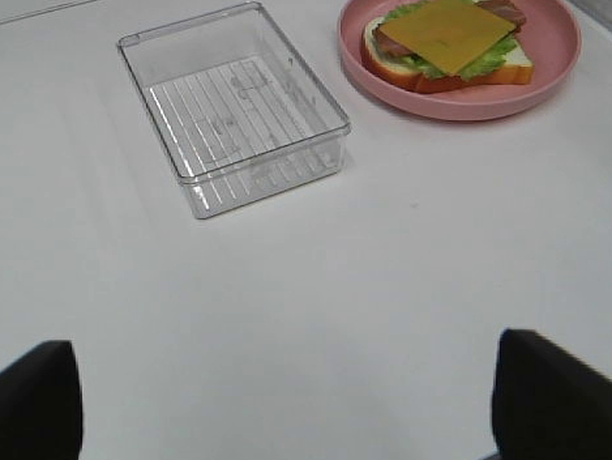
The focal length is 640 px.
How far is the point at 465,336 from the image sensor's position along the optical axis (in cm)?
40.8

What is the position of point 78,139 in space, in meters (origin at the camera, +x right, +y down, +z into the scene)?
(-0.190, -0.076, 0.533)

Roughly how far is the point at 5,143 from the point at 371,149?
30.4 centimetres

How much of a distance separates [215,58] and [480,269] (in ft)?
1.02

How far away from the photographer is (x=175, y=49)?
1.858 feet

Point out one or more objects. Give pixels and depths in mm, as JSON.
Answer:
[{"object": "tray", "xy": [231, 107], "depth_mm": 555}]

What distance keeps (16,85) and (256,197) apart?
0.885 ft

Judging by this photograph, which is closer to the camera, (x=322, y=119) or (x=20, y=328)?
(x=20, y=328)

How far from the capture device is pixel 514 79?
55.4cm

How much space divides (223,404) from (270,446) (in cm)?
3.8

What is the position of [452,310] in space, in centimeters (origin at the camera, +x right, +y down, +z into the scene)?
(9.4, 5.1, 42.0)

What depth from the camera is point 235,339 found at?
0.41m

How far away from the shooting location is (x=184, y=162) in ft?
1.68

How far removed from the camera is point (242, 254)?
17.81 inches

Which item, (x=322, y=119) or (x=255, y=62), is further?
(x=255, y=62)

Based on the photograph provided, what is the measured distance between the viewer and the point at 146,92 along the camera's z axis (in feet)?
1.88

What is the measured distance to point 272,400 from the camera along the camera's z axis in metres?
0.38
